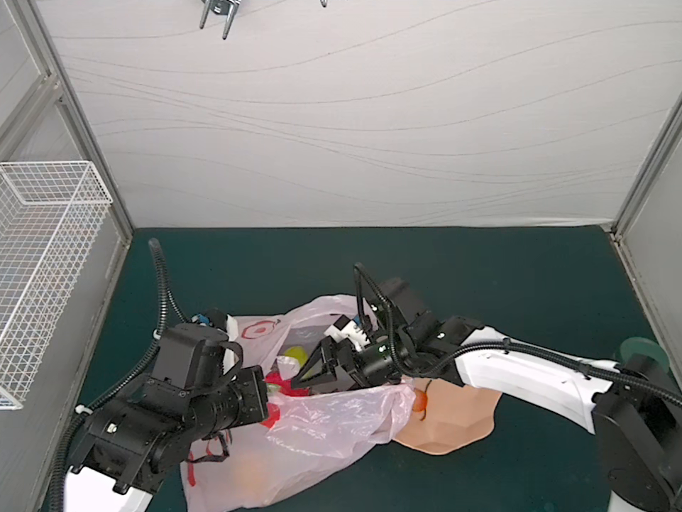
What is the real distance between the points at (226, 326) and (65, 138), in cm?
64.4
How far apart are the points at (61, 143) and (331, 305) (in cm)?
64.4
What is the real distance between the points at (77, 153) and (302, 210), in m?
0.484
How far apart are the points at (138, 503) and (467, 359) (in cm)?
37.2
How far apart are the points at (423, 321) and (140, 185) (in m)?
0.799
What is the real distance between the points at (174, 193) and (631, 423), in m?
1.048
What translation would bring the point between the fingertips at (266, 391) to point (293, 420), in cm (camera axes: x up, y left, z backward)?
-3.4, -4.0, 2.0
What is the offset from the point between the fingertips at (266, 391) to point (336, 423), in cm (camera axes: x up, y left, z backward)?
-3.9, -9.9, 2.2
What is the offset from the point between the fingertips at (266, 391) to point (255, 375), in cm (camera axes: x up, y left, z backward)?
4.3, -0.4, 10.4
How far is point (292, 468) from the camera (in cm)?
70.2
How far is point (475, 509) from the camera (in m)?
0.837
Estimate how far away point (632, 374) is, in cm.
50.7
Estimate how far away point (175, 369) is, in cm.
51.3
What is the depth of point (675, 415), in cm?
50.5
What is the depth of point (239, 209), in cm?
123.4
